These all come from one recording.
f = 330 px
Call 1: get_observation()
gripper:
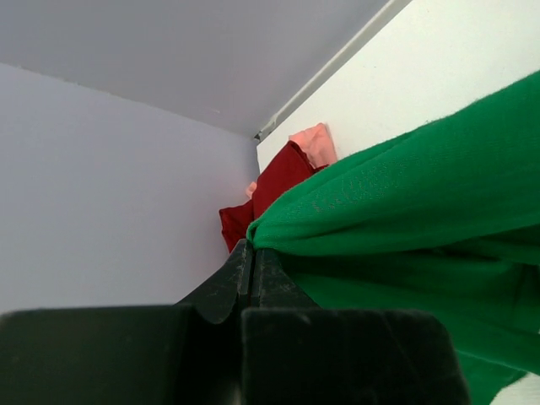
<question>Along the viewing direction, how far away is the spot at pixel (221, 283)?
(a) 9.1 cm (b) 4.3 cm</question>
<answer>a</answer>
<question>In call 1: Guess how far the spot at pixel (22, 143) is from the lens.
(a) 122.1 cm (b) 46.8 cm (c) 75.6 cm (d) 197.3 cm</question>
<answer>b</answer>
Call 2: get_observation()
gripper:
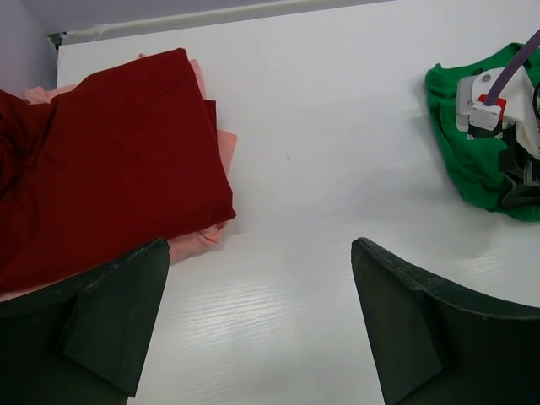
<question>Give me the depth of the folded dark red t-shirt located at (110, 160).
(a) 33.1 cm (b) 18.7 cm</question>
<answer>a</answer>
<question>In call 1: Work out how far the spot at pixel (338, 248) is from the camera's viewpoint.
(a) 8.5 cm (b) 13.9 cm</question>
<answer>b</answer>
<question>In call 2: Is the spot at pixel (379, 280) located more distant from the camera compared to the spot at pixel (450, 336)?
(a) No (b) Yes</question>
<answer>b</answer>
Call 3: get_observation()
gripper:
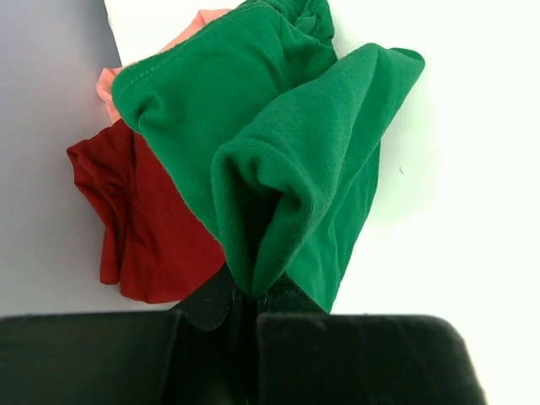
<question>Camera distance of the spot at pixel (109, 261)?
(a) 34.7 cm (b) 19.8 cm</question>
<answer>a</answer>
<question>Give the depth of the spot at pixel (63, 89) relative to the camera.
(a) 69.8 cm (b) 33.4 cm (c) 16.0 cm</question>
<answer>b</answer>
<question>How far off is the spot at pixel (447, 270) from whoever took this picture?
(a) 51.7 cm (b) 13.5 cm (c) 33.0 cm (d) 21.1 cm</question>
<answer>c</answer>
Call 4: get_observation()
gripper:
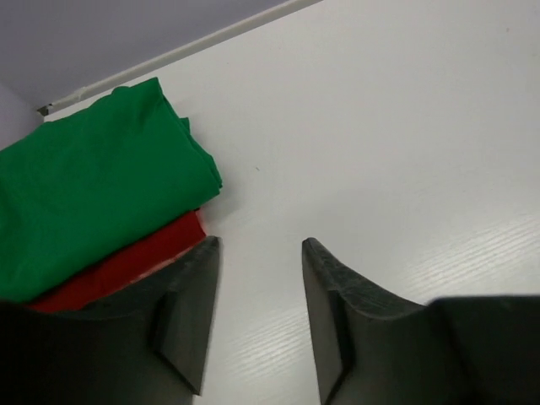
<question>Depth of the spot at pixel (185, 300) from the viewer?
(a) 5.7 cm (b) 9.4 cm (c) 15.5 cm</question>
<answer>b</answer>
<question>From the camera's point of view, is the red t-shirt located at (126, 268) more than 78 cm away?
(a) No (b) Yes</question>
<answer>a</answer>
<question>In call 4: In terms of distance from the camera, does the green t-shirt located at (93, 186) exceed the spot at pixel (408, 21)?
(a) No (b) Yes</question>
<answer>a</answer>
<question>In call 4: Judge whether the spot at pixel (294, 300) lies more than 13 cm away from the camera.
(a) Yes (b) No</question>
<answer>a</answer>
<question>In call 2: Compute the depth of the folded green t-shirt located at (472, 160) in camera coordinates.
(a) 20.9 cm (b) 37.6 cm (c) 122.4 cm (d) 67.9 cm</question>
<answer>b</answer>
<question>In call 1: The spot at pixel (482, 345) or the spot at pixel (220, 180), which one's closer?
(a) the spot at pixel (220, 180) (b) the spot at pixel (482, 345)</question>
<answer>b</answer>
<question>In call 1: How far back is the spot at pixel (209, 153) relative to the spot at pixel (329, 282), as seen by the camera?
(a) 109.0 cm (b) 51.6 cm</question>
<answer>b</answer>
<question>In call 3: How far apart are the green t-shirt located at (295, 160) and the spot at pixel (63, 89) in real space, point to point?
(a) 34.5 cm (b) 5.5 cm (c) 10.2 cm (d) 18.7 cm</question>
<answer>a</answer>
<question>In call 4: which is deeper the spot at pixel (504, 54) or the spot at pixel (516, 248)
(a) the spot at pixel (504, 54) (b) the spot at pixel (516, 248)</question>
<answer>a</answer>
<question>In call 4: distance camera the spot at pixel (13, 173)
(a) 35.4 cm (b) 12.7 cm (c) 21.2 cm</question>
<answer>a</answer>
